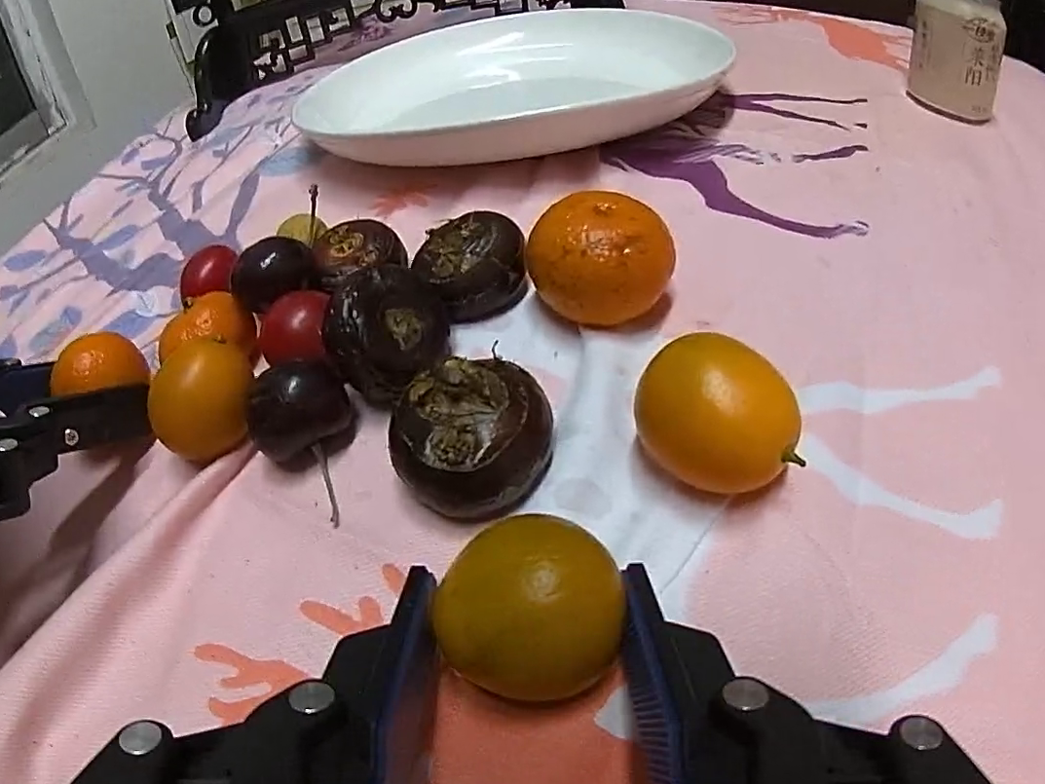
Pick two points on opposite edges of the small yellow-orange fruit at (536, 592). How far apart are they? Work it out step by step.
Physical size: about 3.6 cm
Edge pixels: (505, 698), (559, 517)
Size in the image = sqrt((559 - 505)^2 + (698 - 517)^2) = 189 px
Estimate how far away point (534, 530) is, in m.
0.11
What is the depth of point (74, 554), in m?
0.16
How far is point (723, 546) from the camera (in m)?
0.13
